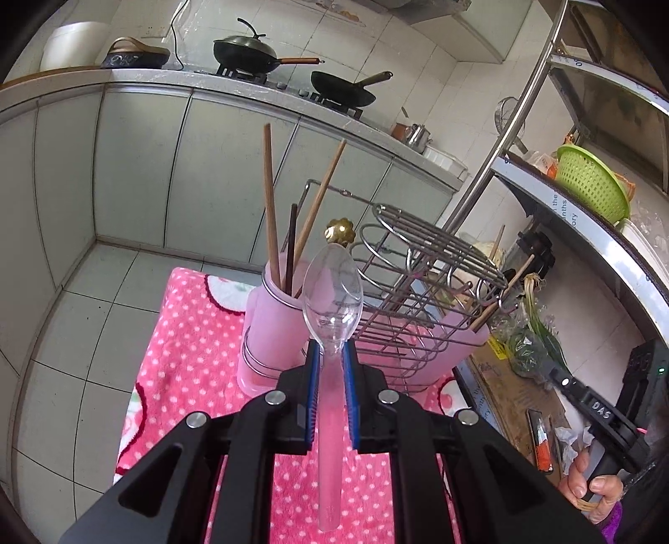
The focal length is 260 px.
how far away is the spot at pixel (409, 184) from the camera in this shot The depth is 100.2 centimetres.
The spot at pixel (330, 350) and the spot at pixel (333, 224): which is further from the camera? The spot at pixel (333, 224) is further.
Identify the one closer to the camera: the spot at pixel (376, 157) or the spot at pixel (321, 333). That would be the spot at pixel (321, 333).
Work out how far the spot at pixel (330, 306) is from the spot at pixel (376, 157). Roughly 92.2 centimetres in a straight line.
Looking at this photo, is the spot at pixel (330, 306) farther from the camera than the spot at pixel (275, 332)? nope
